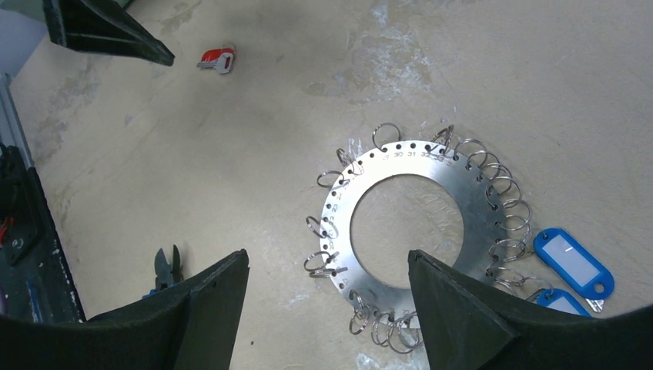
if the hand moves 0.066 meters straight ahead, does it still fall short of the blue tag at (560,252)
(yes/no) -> no
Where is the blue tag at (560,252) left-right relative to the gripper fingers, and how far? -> 14.5 centimeters right
